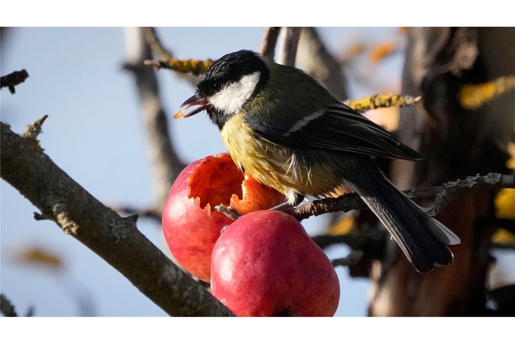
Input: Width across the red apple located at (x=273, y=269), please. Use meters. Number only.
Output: 0.050
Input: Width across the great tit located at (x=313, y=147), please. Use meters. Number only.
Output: 0.049
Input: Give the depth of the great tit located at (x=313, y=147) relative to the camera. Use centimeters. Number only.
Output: 39.1
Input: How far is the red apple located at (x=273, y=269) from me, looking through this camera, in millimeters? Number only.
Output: 316
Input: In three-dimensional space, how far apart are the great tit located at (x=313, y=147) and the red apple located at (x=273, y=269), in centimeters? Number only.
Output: 9.1
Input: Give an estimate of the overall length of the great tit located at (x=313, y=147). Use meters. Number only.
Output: 0.140
